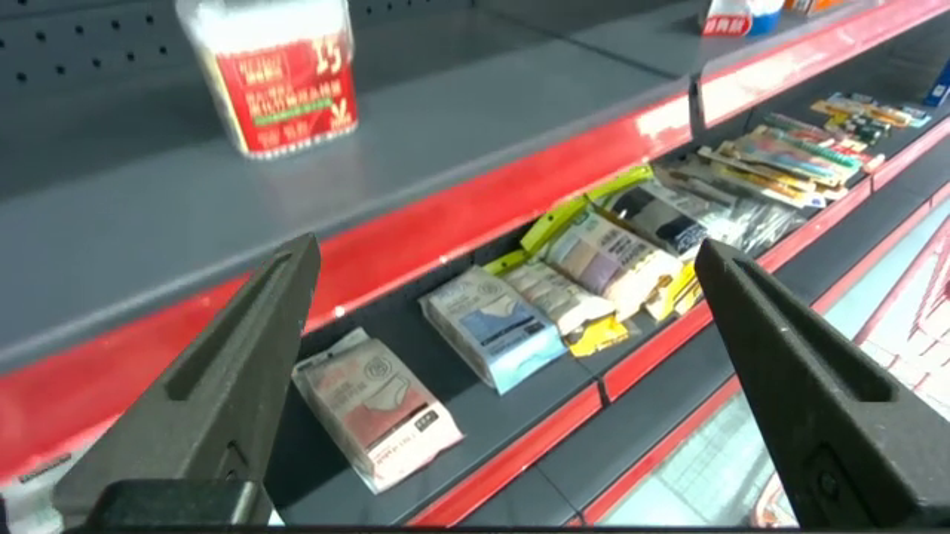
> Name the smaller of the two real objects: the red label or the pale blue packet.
red label
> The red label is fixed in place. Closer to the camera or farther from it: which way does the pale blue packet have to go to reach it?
closer
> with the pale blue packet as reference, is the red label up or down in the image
up
